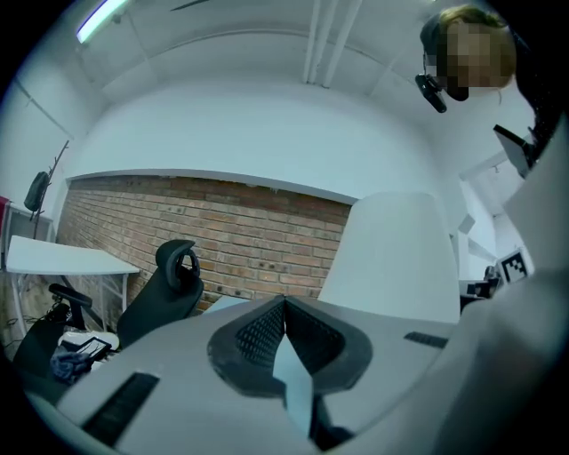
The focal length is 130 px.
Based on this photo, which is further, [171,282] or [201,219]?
[201,219]

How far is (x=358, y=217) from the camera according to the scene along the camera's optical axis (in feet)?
0.551

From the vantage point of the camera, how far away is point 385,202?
14.1 centimetres

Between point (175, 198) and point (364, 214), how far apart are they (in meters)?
1.074

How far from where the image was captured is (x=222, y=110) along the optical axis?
80.8cm

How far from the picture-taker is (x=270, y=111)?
0.847 metres

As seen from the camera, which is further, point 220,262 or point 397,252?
point 220,262

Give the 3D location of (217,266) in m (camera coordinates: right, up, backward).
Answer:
(-0.394, -0.219, -0.727)

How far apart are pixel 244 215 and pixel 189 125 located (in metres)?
0.865

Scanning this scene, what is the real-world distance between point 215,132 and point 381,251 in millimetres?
1105

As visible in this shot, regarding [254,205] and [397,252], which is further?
[254,205]

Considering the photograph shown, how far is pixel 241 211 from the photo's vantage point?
809 millimetres

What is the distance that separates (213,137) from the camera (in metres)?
0.746

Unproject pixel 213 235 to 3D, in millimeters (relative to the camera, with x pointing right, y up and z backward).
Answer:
(-429, -42, -760)

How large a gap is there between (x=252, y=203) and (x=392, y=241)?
796mm

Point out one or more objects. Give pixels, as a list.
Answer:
- ceiling strip (100, 19)

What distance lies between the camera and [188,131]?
0.739 m

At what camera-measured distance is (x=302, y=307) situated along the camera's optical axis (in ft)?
0.284
